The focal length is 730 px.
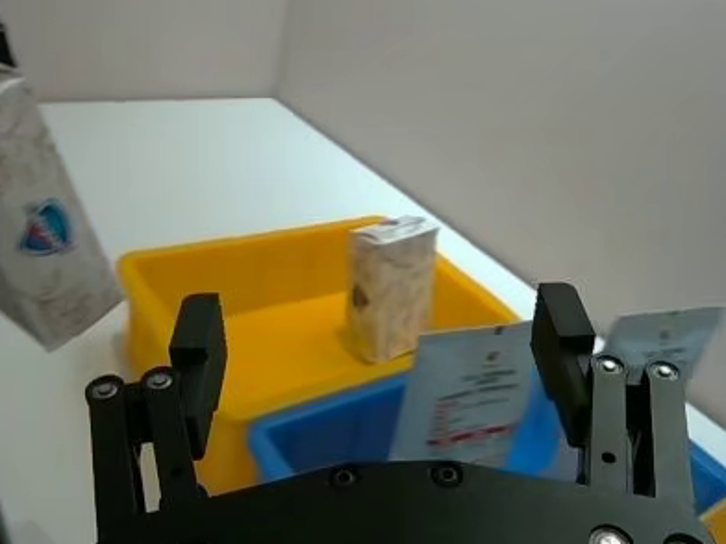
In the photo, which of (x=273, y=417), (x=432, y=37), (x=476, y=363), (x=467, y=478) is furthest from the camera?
(x=432, y=37)

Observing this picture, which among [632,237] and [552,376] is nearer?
[552,376]

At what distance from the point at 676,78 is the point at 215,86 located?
0.64m

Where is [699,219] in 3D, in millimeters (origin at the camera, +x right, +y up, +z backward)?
(267, 42, -576)

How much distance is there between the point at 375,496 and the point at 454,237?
699mm

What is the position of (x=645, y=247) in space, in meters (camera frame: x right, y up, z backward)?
(0.241, 0.022, -0.622)

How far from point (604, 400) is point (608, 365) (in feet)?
0.03

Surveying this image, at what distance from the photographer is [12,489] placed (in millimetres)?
413

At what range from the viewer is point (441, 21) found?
2.495 ft

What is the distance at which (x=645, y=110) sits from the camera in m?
0.59

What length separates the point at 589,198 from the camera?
65.9cm

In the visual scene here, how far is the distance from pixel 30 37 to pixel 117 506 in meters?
0.84

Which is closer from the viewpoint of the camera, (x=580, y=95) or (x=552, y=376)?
(x=552, y=376)

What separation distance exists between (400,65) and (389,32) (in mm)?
43

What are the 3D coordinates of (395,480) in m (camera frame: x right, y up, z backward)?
(0.005, -0.034, -0.121)

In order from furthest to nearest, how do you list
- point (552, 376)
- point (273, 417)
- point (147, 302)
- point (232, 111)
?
point (232, 111)
point (147, 302)
point (273, 417)
point (552, 376)

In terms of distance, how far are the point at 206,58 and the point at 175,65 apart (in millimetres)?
45

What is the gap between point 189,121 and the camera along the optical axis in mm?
933

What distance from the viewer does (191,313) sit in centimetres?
17.0

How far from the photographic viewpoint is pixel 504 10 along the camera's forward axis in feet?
2.26

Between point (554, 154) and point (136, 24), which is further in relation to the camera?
point (136, 24)

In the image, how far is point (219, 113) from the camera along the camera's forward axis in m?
0.96

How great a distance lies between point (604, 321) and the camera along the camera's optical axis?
678mm
